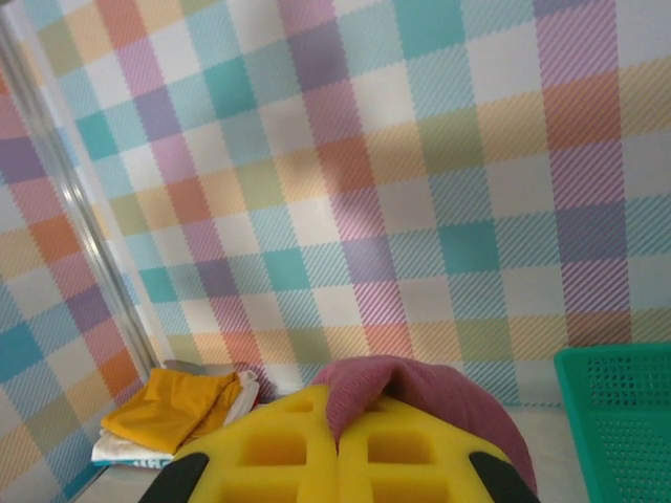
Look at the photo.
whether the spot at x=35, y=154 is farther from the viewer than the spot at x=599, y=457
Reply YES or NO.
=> YES
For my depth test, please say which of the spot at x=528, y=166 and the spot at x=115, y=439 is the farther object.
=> spot at x=115, y=439
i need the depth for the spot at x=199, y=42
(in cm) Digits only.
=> 70.8
